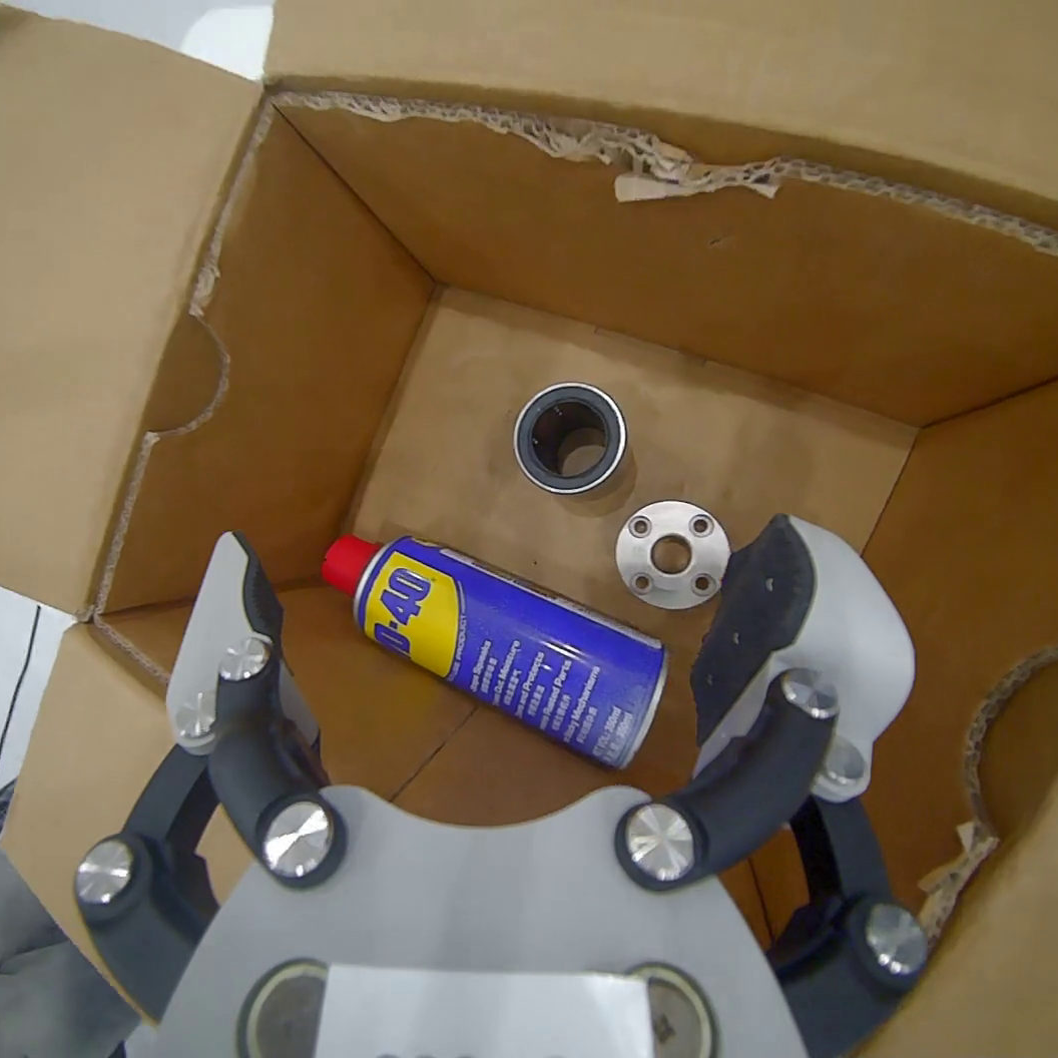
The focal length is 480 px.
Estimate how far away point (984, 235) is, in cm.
10.4
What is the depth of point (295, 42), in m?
0.161
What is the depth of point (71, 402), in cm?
18.1
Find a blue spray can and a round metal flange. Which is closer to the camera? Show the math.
Blue spray can: at (552, 662), depth: about 22.2 cm
Round metal flange: at (672, 549), depth: about 25.0 cm
Comparison: 22.2 < 25.0
Answer: blue spray can
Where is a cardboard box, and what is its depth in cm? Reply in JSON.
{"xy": [873, 307], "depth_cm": 15.2}
